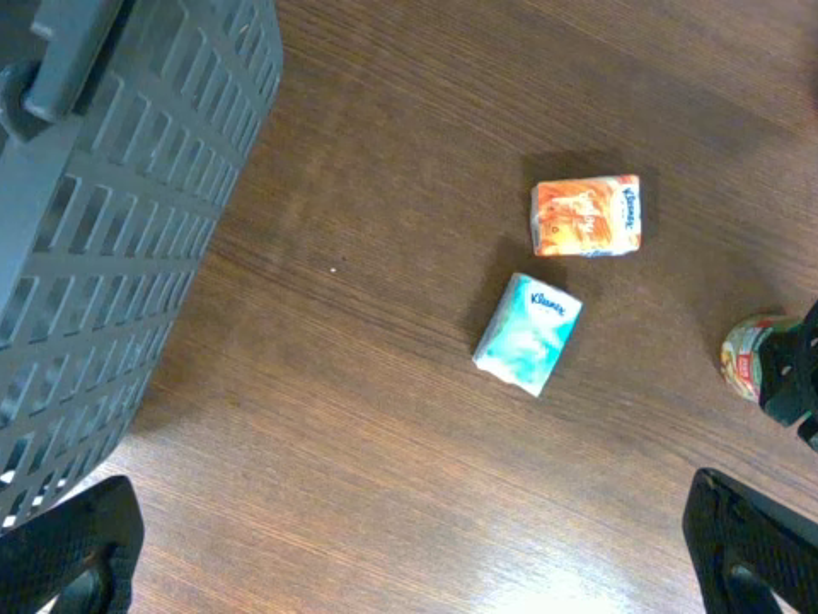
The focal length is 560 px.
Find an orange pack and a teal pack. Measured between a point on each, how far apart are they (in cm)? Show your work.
Orange pack: pixel (588, 210), depth ≈ 39.5 cm
Teal pack: pixel (527, 333), depth ≈ 39.3 cm
Gap in the image plane ≈ 9.8 cm
Depth gap = 39.5 - 39.3 = 0.2 cm
Straight-line distance = sqrt(gap in the image plane^2 + depth gap^2) = sqrt(9.8^2 + 0.2^2) = 9.8 cm
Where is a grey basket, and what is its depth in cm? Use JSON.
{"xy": [12, 367], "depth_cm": 20.1}
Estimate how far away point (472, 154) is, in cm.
41.9
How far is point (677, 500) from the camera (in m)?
0.43
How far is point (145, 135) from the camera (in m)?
0.23
